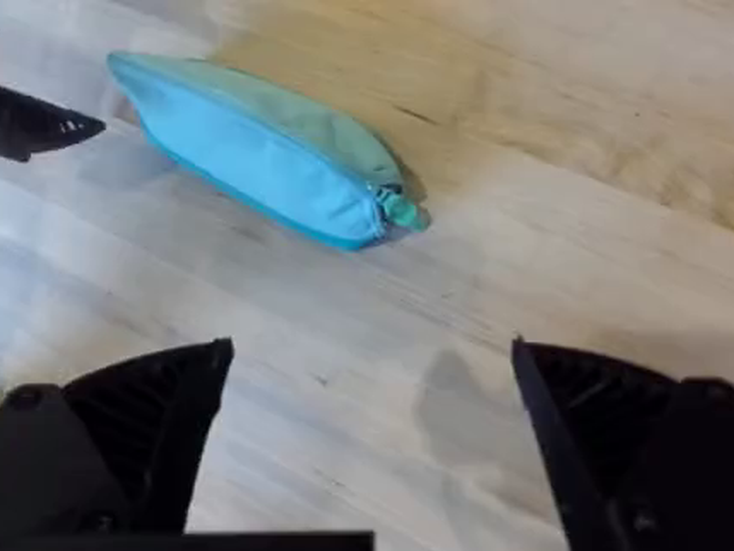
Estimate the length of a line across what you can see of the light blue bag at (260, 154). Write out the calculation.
Actual size ≈ 8.9 cm
Edge pixels: (238, 200), (292, 93)
Size in pixels = sqrt((292 - 238)^2 + (200 - 93)^2) = 120 px
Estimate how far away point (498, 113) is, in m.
0.452
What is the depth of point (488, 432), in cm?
43.9
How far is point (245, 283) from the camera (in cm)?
49.7
